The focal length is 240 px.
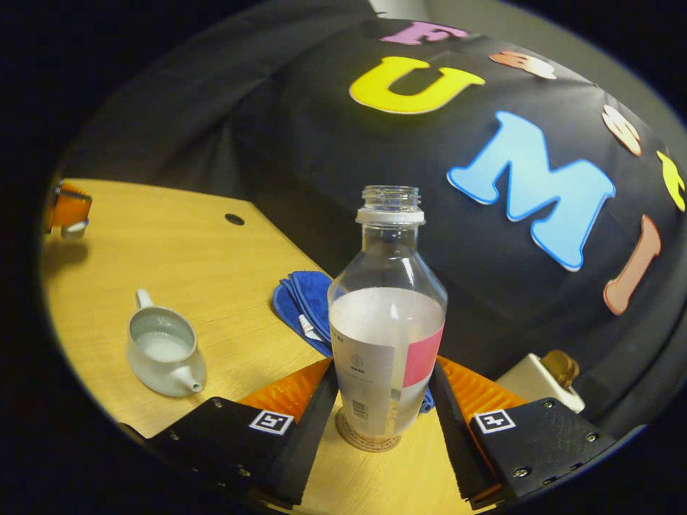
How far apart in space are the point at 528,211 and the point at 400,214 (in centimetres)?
46.9

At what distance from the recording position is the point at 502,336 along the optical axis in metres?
0.387

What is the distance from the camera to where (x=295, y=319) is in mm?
337

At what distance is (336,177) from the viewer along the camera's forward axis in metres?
0.573

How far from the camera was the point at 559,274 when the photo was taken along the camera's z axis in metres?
0.330

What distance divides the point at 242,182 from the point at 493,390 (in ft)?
3.063

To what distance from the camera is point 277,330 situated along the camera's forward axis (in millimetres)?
306

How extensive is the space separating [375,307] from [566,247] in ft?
1.715

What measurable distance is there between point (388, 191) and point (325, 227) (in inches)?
20.13

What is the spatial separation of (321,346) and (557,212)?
0.560m

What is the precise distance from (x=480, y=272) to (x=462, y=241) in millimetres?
84

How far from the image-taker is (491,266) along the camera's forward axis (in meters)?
0.406

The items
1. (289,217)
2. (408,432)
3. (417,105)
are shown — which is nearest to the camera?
(408,432)

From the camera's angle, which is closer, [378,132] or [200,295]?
[200,295]

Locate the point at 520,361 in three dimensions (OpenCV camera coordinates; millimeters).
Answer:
(378, 264, 343)

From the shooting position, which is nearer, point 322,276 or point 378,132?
point 322,276

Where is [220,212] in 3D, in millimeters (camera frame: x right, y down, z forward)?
(-368, -151, 600)

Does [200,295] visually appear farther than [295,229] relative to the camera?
No

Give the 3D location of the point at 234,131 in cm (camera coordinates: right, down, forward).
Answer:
(-41.3, -50.1, 63.5)

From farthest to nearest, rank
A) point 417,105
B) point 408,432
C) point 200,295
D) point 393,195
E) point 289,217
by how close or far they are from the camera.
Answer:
point 289,217
point 417,105
point 200,295
point 408,432
point 393,195

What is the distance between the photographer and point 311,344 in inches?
12.13

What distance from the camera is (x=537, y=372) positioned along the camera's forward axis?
10.48 inches

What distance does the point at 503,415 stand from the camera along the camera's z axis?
0.163ft
